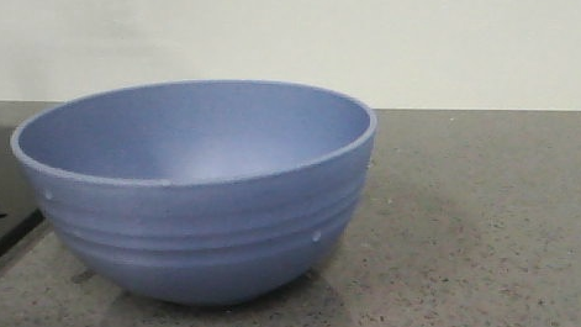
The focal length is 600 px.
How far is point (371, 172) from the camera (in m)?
0.415
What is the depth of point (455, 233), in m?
0.330
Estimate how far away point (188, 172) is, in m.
0.332
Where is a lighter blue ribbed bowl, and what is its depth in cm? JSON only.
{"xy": [202, 193], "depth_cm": 19.8}
